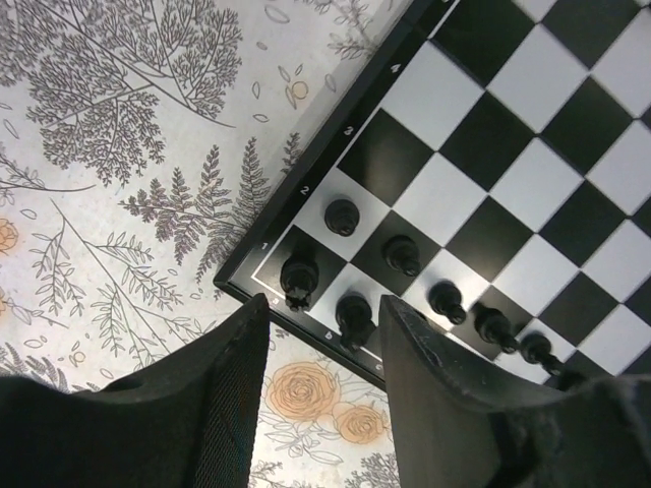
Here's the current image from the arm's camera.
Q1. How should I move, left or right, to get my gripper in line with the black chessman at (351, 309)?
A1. right

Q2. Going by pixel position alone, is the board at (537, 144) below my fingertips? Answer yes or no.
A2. no

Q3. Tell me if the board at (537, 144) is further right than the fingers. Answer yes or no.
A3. yes

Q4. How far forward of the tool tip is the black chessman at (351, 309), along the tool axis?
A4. 2.9cm

